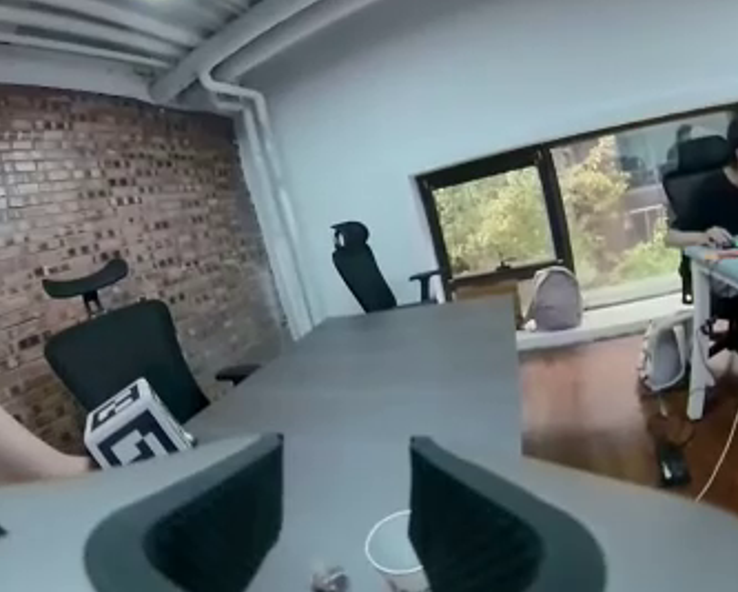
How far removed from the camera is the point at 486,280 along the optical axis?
2.355m

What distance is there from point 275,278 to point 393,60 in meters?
1.933

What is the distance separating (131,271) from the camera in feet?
5.377

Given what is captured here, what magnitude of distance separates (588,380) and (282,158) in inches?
100.54

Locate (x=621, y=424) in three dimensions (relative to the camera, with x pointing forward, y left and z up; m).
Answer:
(1.279, -1.121, -0.582)

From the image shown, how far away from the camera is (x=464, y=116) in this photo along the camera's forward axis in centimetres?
195.9

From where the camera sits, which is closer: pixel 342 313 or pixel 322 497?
pixel 322 497

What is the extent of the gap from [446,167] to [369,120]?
631 mm

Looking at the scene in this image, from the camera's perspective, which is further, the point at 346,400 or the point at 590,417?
the point at 590,417

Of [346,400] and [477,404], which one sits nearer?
[477,404]

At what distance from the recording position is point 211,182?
2.264 metres

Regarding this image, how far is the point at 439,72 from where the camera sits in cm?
190.6

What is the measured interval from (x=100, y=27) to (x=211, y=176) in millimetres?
1268

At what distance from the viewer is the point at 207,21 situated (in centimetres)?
183.5

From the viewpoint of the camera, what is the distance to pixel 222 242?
7.596 feet

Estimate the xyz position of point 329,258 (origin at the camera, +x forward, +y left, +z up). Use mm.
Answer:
(2576, 309, 292)

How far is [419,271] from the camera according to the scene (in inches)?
94.73

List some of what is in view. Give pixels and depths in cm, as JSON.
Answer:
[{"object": "cup", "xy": [400, 557], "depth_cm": 30.4}]
